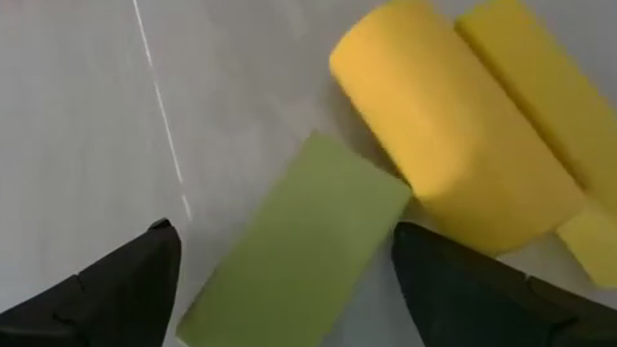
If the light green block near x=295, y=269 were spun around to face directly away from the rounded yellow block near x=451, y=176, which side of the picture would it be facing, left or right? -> Left.
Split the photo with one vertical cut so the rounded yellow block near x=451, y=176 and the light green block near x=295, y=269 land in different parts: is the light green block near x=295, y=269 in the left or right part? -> Left.
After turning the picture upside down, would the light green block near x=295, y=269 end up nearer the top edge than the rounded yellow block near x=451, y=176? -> Yes.
